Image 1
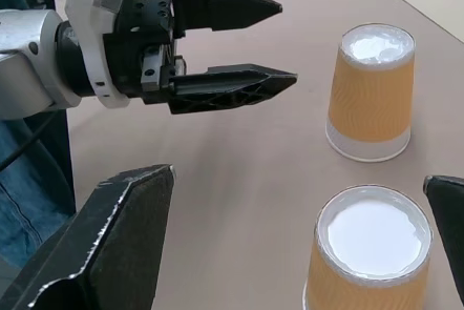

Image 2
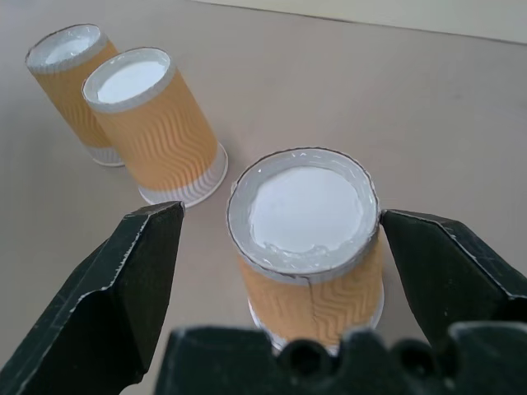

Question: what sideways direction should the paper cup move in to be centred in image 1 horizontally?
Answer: left

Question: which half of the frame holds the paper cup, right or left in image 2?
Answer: left

